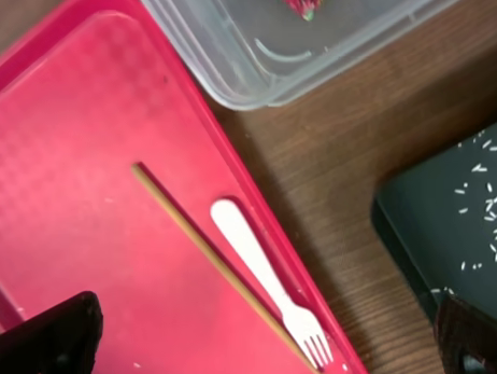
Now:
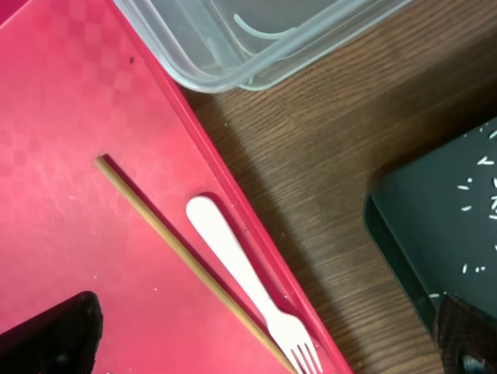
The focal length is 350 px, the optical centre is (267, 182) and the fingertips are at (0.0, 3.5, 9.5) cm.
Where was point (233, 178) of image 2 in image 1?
[254, 183]
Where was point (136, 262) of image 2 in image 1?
[164, 258]
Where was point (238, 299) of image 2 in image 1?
[256, 293]
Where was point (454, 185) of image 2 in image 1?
[451, 190]
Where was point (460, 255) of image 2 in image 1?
[459, 254]
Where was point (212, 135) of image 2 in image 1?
[236, 145]
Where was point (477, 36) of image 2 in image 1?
[468, 58]
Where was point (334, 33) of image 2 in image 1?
[345, 60]
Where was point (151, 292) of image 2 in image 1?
[177, 287]
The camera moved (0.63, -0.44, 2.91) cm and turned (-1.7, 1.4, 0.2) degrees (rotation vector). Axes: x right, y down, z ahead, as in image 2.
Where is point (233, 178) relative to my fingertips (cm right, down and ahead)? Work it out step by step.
Match in image 1: (254, 183)
Lens distortion: small
Corrected for the turn = (254, 183) rotated by (1.7, -1.4, -0.2) degrees = (245, 173)
Shift in x = 245 - 233 = 12 px
Pixels from centre = 245 - 267 = -22 px
Depth = (focal length * move right - pixels from centre * move ahead) / shift = (350 * 0.63 - (-22) * 2.91) / 12 = (220.5 - (-64.02)) / 12 = 284.52 / 12 = 23.7 cm
Right of the camera = (x - centre x) * depth / focal length = (233 - 267) * 23.7 / 350 = -2.3 cm
Down from the camera = (y - centre y) * depth / focal length = (178 - 182) * 23.7 / 350 = -0.3 cm
From the fingertips = (right, down, depth) - fingertips = (-2.3, -0.3, 23.7) - (0.0, 3.5, 9.5) = (-2.3, -3.8, 14.2) cm
Between the fingers? no
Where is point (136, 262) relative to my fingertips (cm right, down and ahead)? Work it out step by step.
Match in image 1: (164, 258)
Lens distortion: small
Corrected for the turn = (164, 258) rotated by (1.7, -1.4, -0.2) degrees = (156, 248)
Shift in x = 156 - 136 = 20 px
Pixels from centre = 156 - 267 = -111 px
Depth = (focal length * move right - pixels from centre * move ahead) / shift = (350 * 0.63 - (-111) * 2.91) / 20 = (220.5 - (-323.01)) / 20 = 543.51 / 20 = 27.2 cm
Right of the camera = (x - centre x) * depth / focal length = (136 - 267) * 27.2 / 350 = -10.2 cm
Down from the camera = (y - centre y) * depth / focal length = (262 - 182) * 27.2 / 350 = 6.2 cm
From the fingertips = (right, down, depth) - fingertips = (-10.2, 6.2, 27.2) - (0.0, 3.5, 9.5) = (-10.2, 2.7, 17.7) cm
Between the fingers? no
